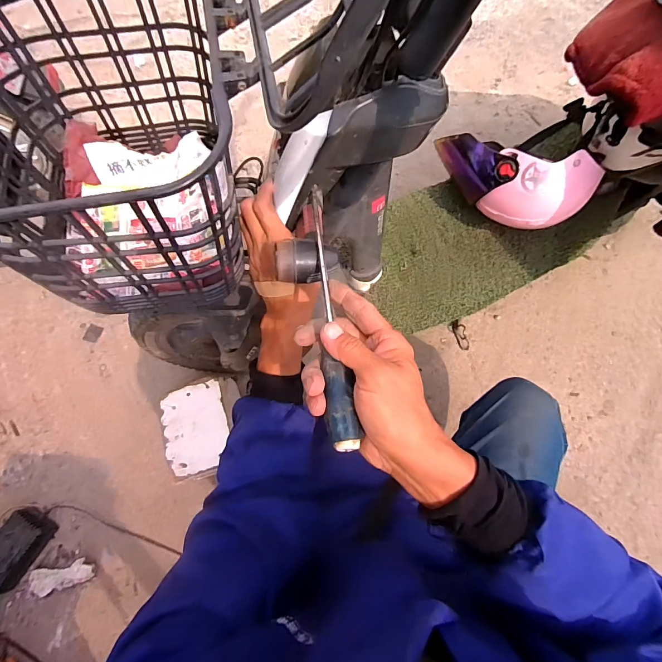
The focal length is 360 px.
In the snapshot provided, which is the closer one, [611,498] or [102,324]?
[611,498]

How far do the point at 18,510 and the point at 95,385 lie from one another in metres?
0.31

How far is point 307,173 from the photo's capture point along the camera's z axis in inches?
14.17

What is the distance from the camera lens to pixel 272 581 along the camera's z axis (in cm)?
32.6

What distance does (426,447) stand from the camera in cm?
26.4

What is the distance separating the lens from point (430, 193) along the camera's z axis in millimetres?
841

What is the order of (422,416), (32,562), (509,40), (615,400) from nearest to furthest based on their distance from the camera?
(422,416)
(32,562)
(615,400)
(509,40)

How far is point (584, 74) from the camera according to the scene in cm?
52.1

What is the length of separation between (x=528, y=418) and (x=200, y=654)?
57.7cm

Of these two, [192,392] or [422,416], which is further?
[192,392]

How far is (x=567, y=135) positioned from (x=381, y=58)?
2.439 feet

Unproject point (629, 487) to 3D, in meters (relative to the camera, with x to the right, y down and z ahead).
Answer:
(0.720, 0.376, 0.869)

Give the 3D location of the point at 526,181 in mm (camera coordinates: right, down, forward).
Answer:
(351, -269, 649)

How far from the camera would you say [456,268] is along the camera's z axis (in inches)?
31.42

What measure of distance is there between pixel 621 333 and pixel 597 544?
0.94 meters

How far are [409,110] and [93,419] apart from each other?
1010 mm

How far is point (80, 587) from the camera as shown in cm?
79.2

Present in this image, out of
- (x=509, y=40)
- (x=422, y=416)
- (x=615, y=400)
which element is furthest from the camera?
(x=509, y=40)

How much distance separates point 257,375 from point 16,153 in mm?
363

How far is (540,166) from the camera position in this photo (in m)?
0.64

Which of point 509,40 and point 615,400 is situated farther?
point 509,40

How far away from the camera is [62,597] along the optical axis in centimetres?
78.5

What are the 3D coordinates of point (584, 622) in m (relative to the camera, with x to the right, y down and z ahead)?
(0.183, 0.210, 0.261)
